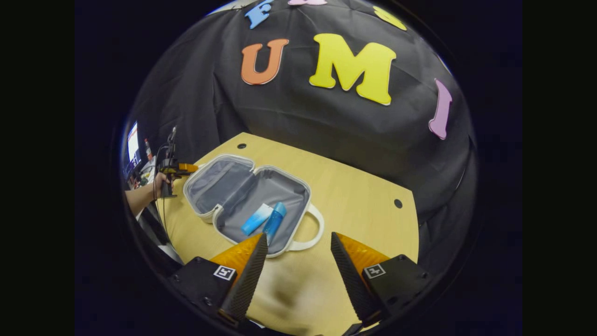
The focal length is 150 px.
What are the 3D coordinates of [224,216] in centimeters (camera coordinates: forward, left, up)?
(36.5, 22.0, -15.0)

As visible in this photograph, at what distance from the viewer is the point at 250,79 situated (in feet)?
2.237

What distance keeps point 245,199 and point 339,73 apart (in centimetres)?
67.5

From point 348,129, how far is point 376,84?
27.3 centimetres

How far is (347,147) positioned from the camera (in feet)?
2.253

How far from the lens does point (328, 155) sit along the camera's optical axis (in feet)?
2.527

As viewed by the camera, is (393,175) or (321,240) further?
(393,175)

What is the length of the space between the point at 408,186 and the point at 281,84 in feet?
3.049

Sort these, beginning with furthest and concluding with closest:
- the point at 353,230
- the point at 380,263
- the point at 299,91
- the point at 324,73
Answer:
the point at 299,91, the point at 324,73, the point at 353,230, the point at 380,263

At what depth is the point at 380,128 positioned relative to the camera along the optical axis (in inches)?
21.38

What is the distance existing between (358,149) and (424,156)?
349 mm

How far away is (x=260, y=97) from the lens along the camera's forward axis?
73.6cm

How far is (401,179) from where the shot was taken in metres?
0.642

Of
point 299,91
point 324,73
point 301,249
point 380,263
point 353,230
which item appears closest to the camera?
point 380,263

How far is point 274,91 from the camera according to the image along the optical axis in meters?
0.674

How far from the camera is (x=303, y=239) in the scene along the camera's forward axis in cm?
38.1

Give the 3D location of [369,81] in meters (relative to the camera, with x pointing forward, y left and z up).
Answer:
(0.444, -0.283, 0.413)

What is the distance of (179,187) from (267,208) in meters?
0.428

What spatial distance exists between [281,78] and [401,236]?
959 mm

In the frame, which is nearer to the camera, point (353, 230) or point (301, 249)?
point (301, 249)

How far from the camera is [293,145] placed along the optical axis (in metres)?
0.839

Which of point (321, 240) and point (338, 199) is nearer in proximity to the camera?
point (321, 240)

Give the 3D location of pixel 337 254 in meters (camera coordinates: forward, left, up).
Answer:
(0.116, -0.036, -0.092)
